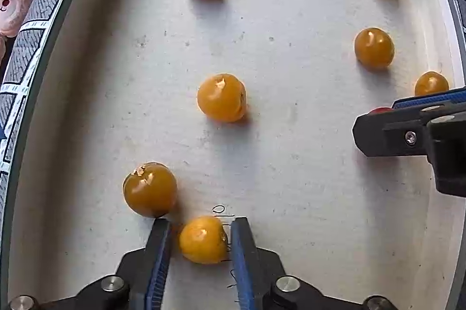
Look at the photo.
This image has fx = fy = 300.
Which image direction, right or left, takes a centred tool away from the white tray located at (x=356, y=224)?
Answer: left
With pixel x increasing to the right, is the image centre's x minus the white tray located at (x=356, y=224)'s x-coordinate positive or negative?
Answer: negative
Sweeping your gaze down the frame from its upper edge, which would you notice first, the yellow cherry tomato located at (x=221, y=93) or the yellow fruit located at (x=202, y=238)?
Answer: the yellow cherry tomato
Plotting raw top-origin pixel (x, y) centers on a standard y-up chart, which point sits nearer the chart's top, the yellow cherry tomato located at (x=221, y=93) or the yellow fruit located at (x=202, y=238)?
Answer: the yellow fruit
